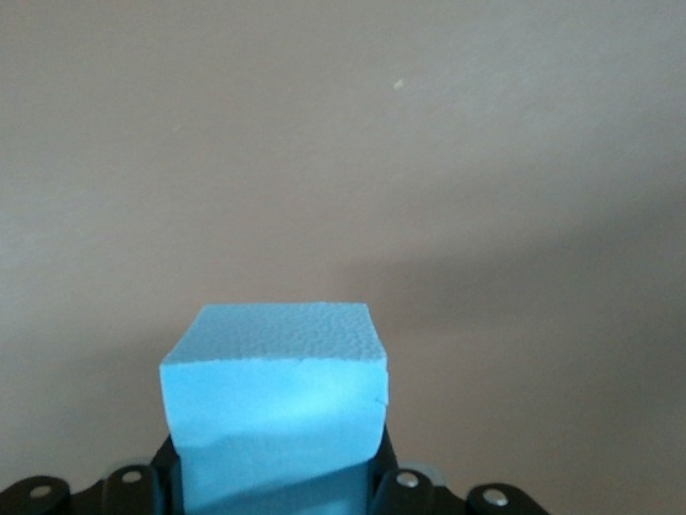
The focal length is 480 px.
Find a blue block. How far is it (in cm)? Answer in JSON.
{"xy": [274, 389], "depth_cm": 11.7}
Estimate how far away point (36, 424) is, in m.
0.32
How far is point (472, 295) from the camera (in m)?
0.33
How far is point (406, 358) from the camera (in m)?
0.33
